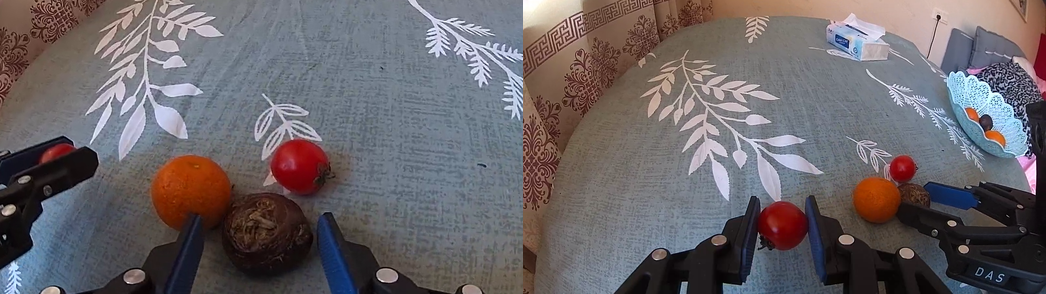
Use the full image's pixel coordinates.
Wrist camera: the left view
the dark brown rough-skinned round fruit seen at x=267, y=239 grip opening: 3.9 cm
